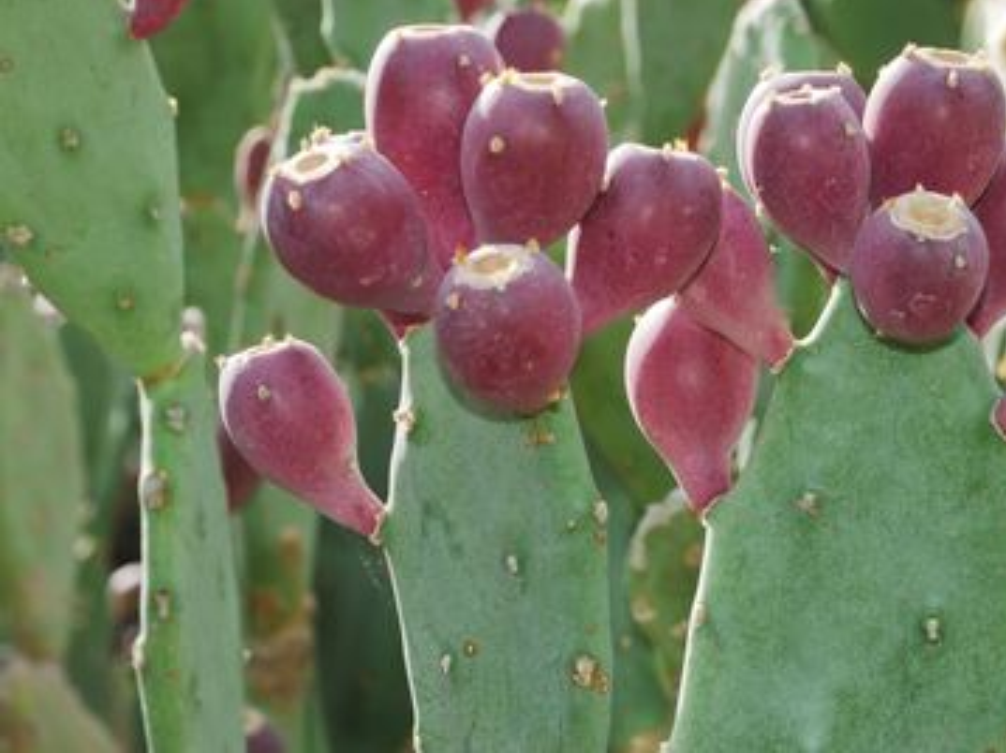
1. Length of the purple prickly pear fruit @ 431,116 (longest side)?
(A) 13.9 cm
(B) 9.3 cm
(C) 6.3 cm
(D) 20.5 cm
(C)
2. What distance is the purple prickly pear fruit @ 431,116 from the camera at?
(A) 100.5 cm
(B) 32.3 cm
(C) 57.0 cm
(A)
